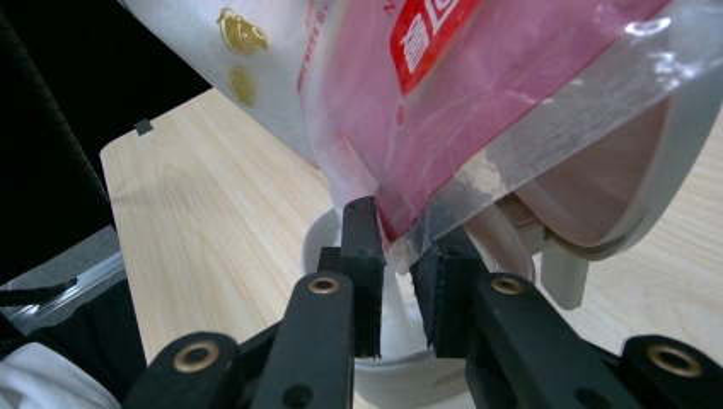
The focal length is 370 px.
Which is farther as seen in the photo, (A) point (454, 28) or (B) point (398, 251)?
(B) point (398, 251)

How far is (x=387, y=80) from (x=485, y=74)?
31 mm

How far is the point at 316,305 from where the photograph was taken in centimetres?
6.5

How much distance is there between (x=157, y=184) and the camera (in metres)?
0.406

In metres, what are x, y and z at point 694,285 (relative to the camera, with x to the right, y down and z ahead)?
(0.178, 0.044, 0.196)

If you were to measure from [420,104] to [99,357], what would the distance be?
1.349ft

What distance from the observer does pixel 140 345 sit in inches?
14.22

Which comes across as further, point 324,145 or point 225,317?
point 225,317

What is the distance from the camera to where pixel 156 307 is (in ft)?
0.923

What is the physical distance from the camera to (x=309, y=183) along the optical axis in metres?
0.340

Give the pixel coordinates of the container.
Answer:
(316, 246)

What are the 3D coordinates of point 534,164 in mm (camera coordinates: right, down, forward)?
(30, -7, 64)

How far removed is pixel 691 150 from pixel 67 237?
149.5 centimetres

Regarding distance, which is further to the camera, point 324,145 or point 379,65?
point 324,145

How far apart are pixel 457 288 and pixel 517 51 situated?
4.7 centimetres

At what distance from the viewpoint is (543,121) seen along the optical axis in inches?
2.42

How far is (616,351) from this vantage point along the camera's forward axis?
184mm

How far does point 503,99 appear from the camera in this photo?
67 millimetres
